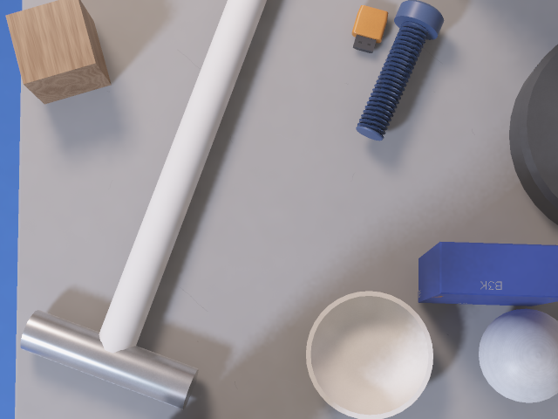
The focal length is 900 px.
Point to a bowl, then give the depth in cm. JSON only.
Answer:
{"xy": [369, 355], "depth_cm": 57.9}

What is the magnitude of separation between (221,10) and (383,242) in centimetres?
19.4

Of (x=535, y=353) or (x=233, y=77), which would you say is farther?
(x=233, y=77)

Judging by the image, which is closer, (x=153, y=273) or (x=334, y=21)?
(x=153, y=273)

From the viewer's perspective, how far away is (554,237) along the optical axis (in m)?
0.591

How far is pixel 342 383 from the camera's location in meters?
0.575

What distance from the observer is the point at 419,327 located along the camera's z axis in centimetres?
56.4

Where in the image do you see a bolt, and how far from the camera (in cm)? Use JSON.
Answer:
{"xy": [399, 65], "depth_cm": 58.7}

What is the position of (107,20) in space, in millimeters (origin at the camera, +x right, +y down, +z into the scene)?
(-118, -130, 622)

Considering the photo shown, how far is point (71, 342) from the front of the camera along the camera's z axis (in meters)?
0.563

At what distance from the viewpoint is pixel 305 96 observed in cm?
61.0

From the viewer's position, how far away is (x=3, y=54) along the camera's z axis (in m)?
1.587

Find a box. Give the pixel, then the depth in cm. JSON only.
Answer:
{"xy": [489, 274], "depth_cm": 49.4}

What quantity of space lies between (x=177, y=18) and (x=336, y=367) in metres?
0.260

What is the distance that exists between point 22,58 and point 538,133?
32.9cm

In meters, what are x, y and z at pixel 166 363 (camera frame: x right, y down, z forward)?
(-0.071, 0.096, 0.564)

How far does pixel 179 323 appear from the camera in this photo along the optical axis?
1.933ft

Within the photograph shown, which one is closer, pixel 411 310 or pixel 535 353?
pixel 535 353

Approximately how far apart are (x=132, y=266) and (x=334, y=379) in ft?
0.482

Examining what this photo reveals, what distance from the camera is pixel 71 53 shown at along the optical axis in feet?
1.869

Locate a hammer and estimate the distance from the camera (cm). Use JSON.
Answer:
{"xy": [155, 238], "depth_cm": 57.2}
